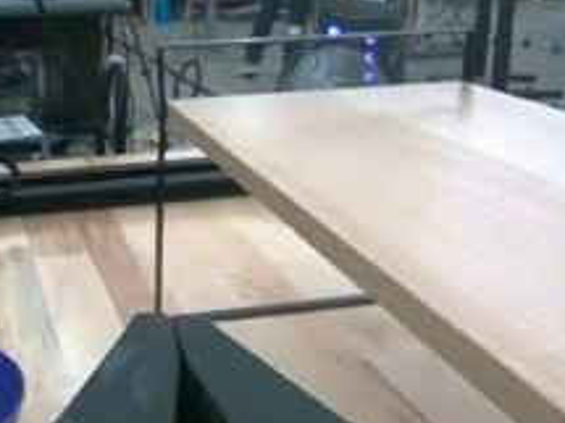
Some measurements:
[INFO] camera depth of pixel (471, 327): 23 cm
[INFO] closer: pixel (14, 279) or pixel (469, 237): pixel (469, 237)
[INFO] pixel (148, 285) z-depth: 61 cm
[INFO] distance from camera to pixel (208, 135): 43 cm
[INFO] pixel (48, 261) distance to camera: 64 cm
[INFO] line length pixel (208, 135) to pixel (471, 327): 22 cm
